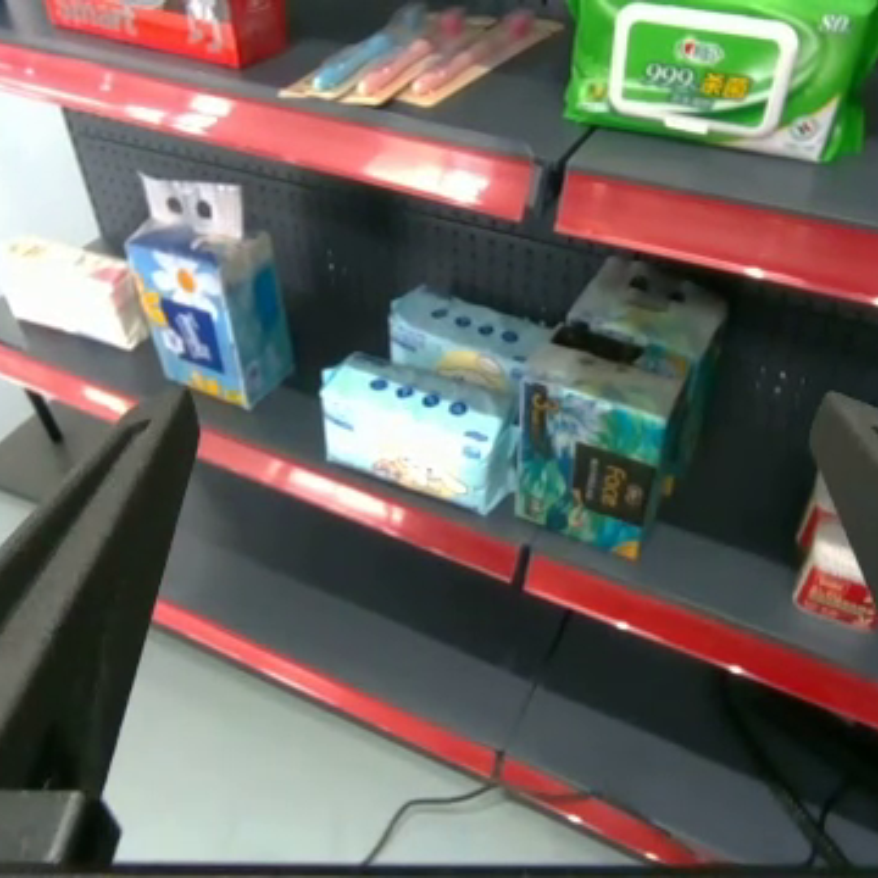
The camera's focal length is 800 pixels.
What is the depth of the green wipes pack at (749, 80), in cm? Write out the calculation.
True span ≈ 18.6 cm
Endpoints: (571, 80), (862, 80)
Apparent span = 862 − 571 = 291 px
Distance from the camera = focal length × true span ÷ apparent span = 800 × 18.6 ÷ 291 = 51.1 cm
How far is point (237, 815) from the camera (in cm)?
107.1
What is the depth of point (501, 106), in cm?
59.9
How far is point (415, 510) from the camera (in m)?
0.829
